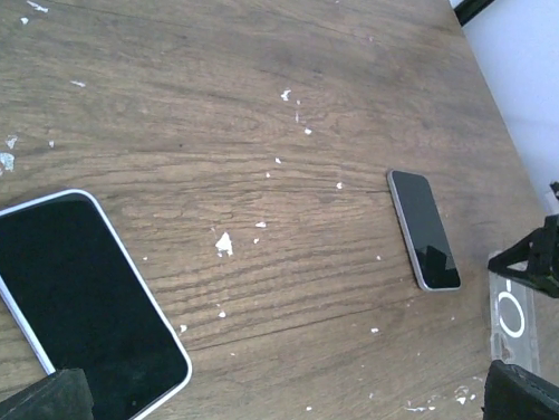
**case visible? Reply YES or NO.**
YES

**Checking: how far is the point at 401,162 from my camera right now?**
21.4 in

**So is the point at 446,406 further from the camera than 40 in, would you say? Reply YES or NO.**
NO

